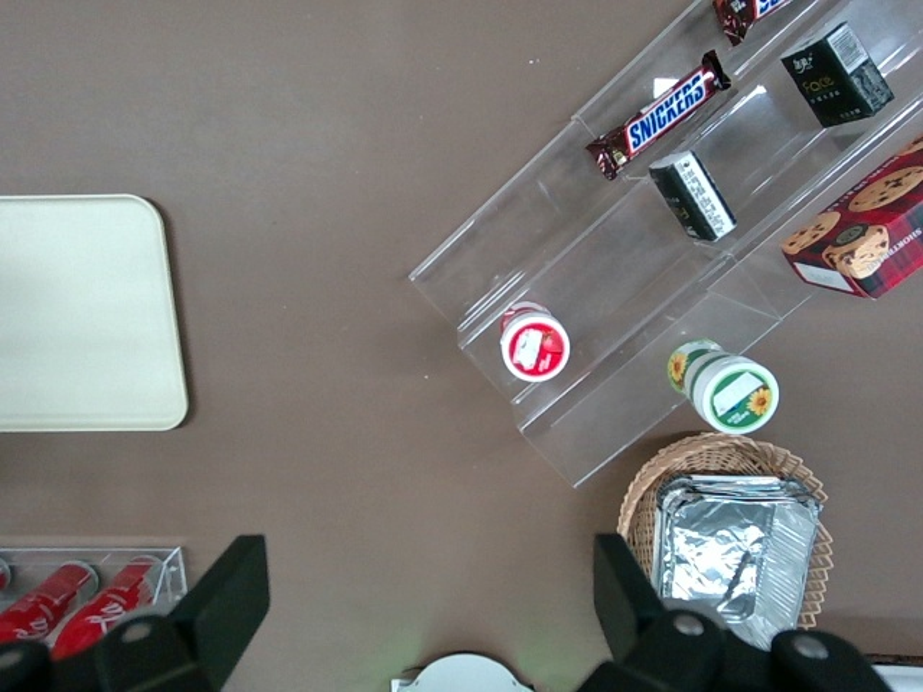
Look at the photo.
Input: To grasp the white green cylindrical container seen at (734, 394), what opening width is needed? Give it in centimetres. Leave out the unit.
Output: 4.8
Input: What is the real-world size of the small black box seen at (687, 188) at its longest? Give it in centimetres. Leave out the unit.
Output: 7.4
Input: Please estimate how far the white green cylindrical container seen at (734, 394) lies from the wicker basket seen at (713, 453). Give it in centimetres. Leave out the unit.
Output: 28.5
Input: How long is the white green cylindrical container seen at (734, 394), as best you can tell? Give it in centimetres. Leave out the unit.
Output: 8.2
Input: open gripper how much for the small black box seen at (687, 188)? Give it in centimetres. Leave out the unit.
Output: 3.8
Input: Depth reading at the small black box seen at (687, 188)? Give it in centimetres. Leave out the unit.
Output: 43.2
